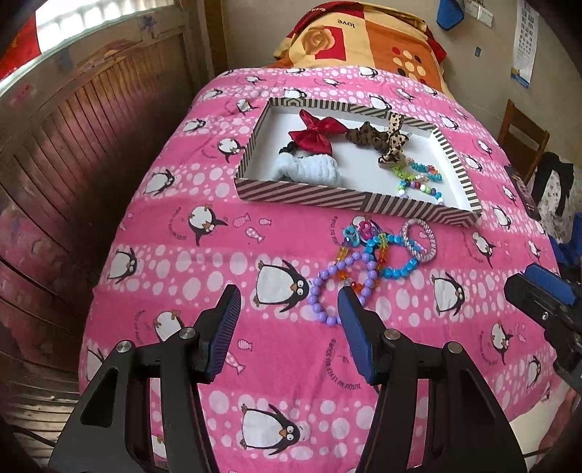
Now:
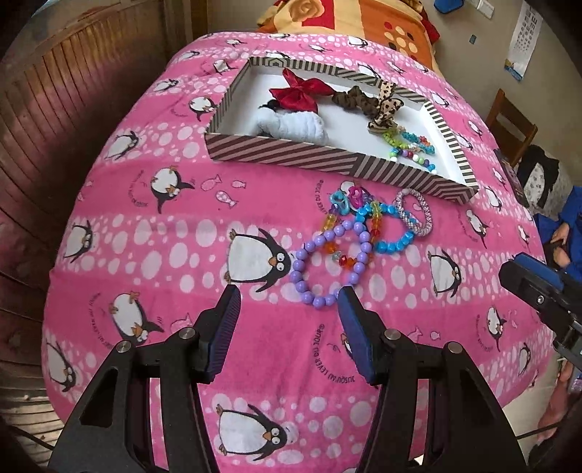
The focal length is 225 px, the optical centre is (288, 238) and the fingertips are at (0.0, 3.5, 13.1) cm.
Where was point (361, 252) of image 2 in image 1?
[368, 279]
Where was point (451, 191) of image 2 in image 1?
[455, 217]
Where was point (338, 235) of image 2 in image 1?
[348, 265]
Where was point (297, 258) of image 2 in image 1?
[314, 284]
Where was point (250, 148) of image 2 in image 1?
[273, 191]
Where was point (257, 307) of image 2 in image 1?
[280, 324]
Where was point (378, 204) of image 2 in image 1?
[385, 235]
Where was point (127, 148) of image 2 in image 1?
[164, 185]
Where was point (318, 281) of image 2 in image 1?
[331, 303]
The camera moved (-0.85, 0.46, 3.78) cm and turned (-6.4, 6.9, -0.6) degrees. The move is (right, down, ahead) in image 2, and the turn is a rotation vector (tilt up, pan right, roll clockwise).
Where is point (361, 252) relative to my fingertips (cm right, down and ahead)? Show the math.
In image 1: (368, 279)
Lens distortion: too large to triangulate
Depth by eye ≈ 18.0 cm
Right of the camera ≈ 6.1 cm
Down from the camera ≈ 1.2 cm
From the fingertips = (right, down, depth) - fingertips = (6.1, 1.2, 18.0) - (0.0, 3.5, 13.1) = (6.1, -2.3, 4.9) cm
Between the fingers? no
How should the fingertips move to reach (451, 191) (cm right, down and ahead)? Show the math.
In image 1: (455, 217)
Lens distortion: significant, but it mostly cancels in the depth
With the camera's turn undone = (455, 217) rotated by (6.4, -6.9, 0.6) degrees = (419, 195)
Disparity in x = 419 - 451 = -32 px
Pixels from centre = 419 - 288 = 131 px
Depth = (focal length * move right - pixels from centre * move ahead) / disparity = (225 * (-0.85) - 131 * 3.78) / (-32) = (-191.25 - 495.18) / (-32) = -686.43 / (-32) = 21.5 cm
Right of the camera ≈ 19.8 cm
Down from the camera ≈ -5.6 cm
From the fingertips = (right, down, depth) - fingertips = (19.8, -5.6, 21.5) - (0.0, 3.5, 13.1) = (19.8, -9.1, 8.4) cm
Between the fingers? no
